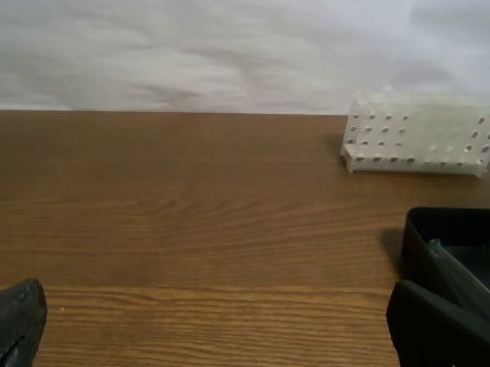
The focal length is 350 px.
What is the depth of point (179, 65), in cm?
58.8
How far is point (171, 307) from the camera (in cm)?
28.8
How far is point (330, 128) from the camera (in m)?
0.583
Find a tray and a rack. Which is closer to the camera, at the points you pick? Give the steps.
Tray: pixel (482, 261), depth ≈ 32.8 cm
Rack: pixel (423, 136), depth ≈ 44.5 cm
Comparison: 32.8 < 44.5
Answer: tray
